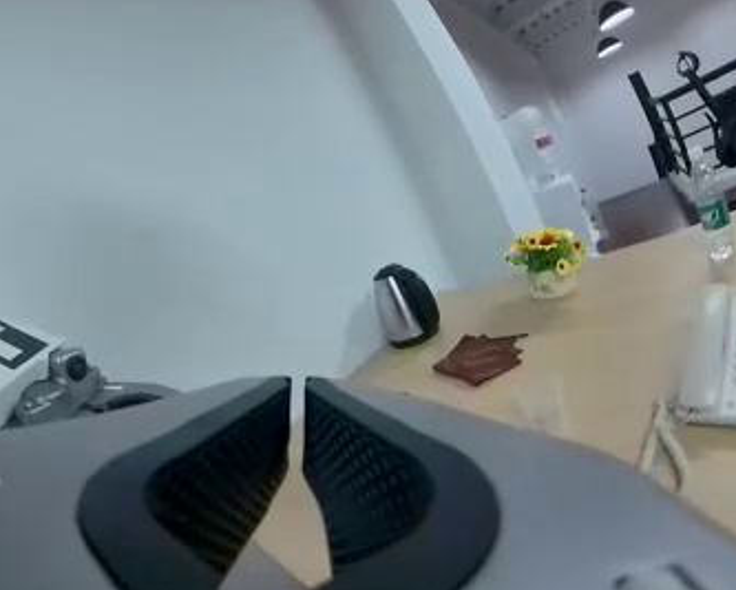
### If I'm looking through this camera, how far away is the spot at (78, 489)?
1.8 inches

### which one is more distant the spot at (85, 122) or the spot at (155, 25)
the spot at (155, 25)

### which of the spot at (98, 80) and the spot at (496, 288) does the camera see from farther away
the spot at (496, 288)

